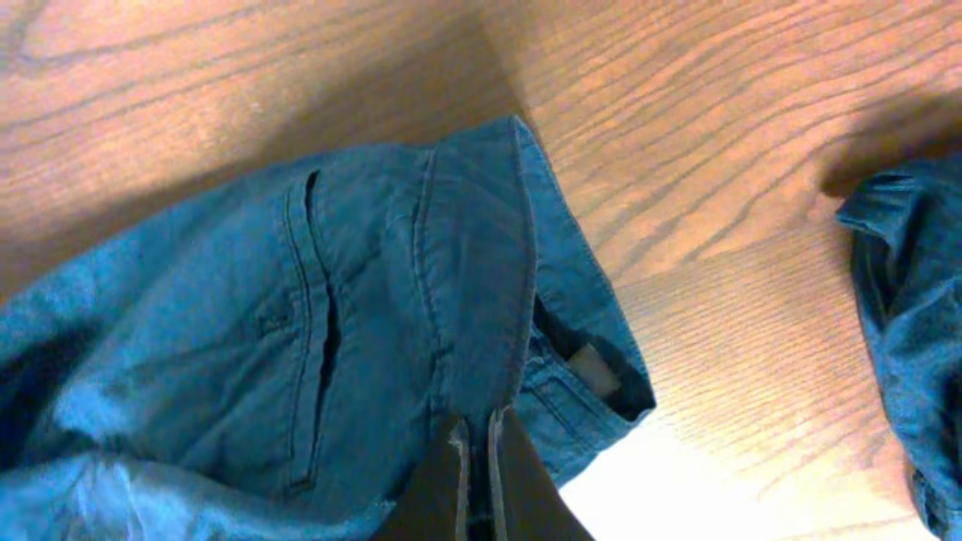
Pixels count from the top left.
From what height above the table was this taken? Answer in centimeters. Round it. 29 centimeters.
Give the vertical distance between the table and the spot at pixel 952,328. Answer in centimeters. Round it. 6 centimeters.
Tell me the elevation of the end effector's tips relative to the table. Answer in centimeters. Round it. 21 centimeters.
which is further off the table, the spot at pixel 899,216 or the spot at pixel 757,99 The spot at pixel 899,216.
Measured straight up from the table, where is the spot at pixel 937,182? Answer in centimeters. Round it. 5 centimeters.
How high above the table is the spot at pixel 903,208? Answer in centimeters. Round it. 5 centimeters.
